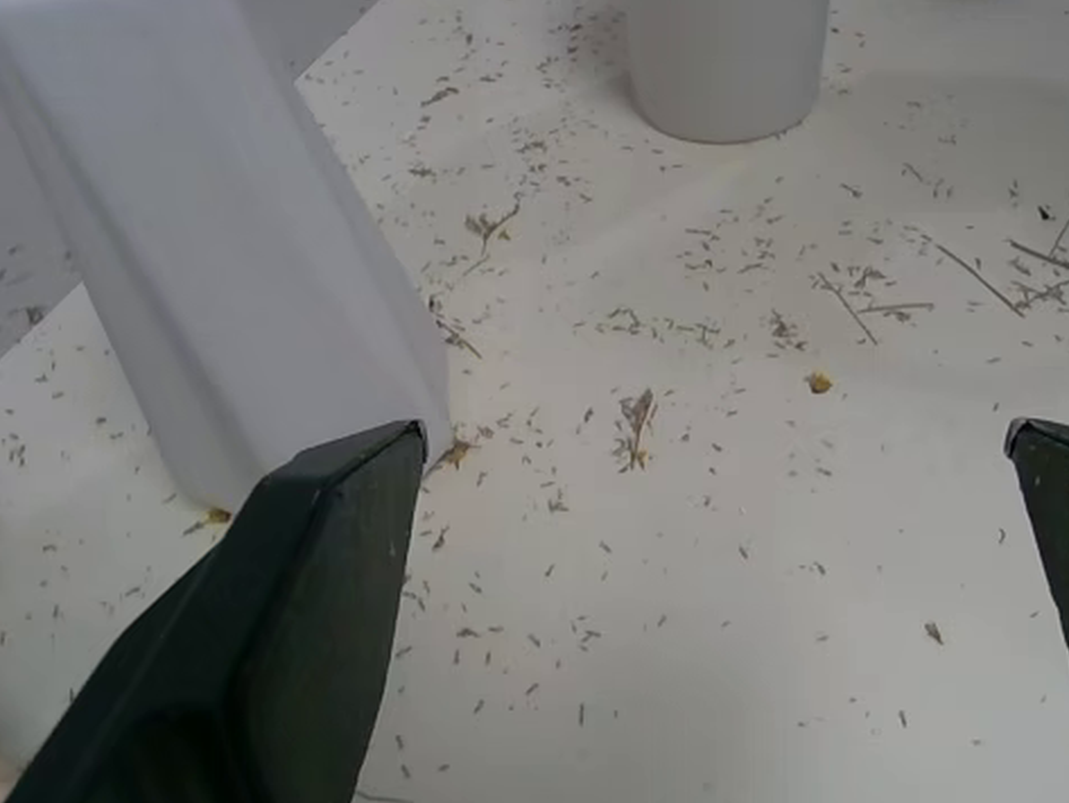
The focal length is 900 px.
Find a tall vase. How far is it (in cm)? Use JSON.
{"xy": [272, 329], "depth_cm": 18.7}
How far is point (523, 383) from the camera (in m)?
0.267
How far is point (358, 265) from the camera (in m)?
0.198
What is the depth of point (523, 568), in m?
0.227
